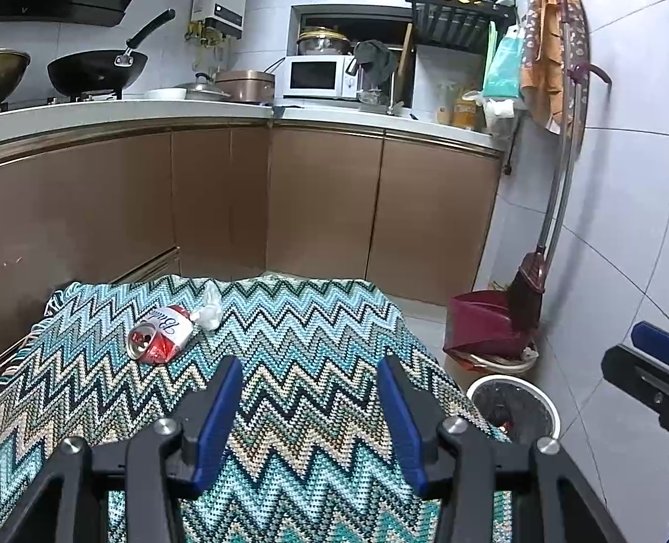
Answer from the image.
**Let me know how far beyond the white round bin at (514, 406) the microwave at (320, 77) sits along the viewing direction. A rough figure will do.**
The gap is 0.87 metres.

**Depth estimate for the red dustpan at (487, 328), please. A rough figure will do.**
It's about 0.83 metres away.

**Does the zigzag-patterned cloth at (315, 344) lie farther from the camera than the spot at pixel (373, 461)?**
Yes

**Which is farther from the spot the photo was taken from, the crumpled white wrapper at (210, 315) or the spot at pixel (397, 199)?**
The spot at pixel (397, 199), I'd say.

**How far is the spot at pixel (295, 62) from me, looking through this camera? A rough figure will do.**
Estimated at 1.57 metres.

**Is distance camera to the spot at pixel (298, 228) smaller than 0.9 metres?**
No

